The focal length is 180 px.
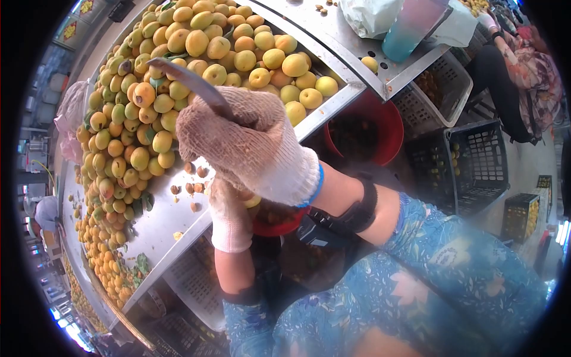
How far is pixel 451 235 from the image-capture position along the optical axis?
0.153 meters

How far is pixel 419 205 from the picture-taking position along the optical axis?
203mm

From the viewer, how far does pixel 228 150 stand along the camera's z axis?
9.6 centimetres

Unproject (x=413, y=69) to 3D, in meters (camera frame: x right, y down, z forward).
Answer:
(0.237, -0.219, 0.277)

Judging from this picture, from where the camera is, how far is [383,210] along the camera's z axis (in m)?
0.187

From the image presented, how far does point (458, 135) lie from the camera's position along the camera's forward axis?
0.664 metres

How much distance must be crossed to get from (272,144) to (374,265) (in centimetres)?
21.9

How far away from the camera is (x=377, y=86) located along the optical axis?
0.281 meters

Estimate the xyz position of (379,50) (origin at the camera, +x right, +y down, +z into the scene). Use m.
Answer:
(0.193, -0.298, 0.331)

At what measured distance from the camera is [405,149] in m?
0.740

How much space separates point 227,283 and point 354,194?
20.9 cm

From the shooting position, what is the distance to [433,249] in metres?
0.160

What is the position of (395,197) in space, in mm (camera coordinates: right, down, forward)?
(118, 27, 201)

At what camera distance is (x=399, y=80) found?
11.07 inches
